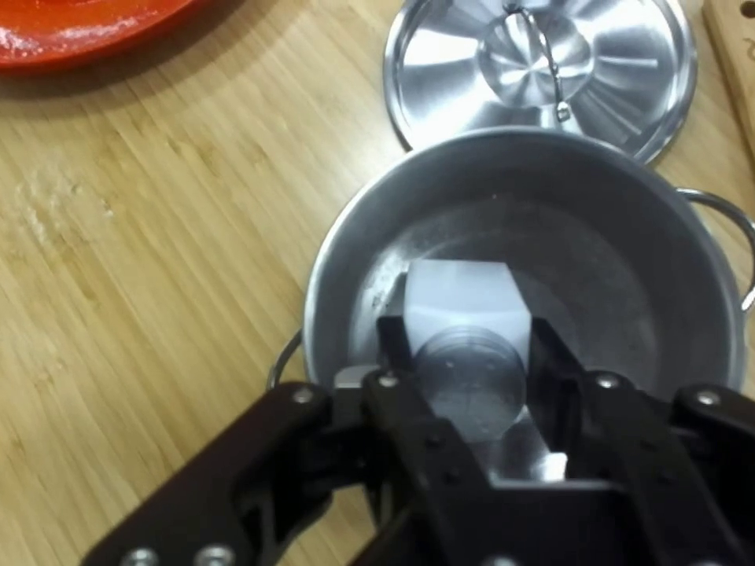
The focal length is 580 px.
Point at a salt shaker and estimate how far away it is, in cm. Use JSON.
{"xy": [465, 295], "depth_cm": 16.5}
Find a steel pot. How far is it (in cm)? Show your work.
Pixel: (655, 299)
Opposite edges: (321, 251), (731, 270)
Size in pixels = sqrt((731 - 321)**2 + (270 - 251)**2) = 410 px
True size ~ 11.5 cm
Depth = focal length * true size / size in pixels = 580 * 11.5 / 410 = 16.3 cm
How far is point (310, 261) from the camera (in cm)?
23.7
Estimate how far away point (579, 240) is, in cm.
19.6
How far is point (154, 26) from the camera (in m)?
0.245
